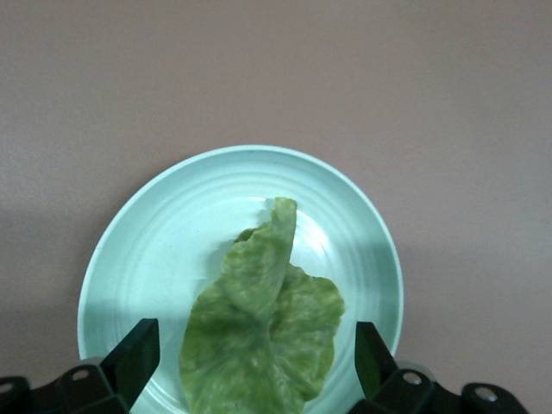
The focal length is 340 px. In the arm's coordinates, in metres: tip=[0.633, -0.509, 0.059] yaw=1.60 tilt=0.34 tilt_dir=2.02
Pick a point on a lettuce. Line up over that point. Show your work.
Lettuce: at (257, 349)
Where the gripper would land: (240, 315)
Error right in the picture ≈ 0.011 m
Error up in the picture ≈ -0.023 m
Picture right, in the arm's axes = (cos(yaw), sin(yaw)) = (cos(1.60), sin(1.60)) = (-0.029, 1.000)
Picture up, in the arm's axes = (-sin(yaw), cos(yaw)) = (-1.000, -0.029)
Move = error right × picture right + error up × picture up = 0.011 × (-0.029, 1.000) + (-0.023) × (-1.000, -0.029) = (0.023, 0.012) m
New position = tip + move = (0.633, -0.509) + (0.023, 0.012) = (0.656, -0.497) m
Length of the move = √(0.023² + 0.012²) = 0.026 m
Lined up before the move (within 0.02 m)? 0.026 ≥ 0.02, so no
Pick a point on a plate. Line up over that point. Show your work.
Plate: at (164, 246)
Where the gripper would land: (240, 315)
Error right in the picture ≈ -0.045 m
Error up in the picture ≈ 0.043 m
Picture right, in the arm's axes = (cos(yaw), sin(yaw)) = (cos(1.60), sin(1.60)) = (-0.029, 1.000)
Picture up, in the arm's axes = (-sin(yaw), cos(yaw)) = (-1.000, -0.029)
Move = error right × picture right + error up × picture up = -0.045 × (-0.029, 1.000) + 0.043 × (-1.000, -0.029) = (-0.042, -0.046) m
New position = tip + move = (0.633, -0.509) + (-0.042, -0.046) = (0.591, -0.555) m
Length of the move = √((-0.042)² + (-0.046)²) = 0.062 m
Lined up before the move (within 0.02 m)? 0.062 ≥ 0.02, so no
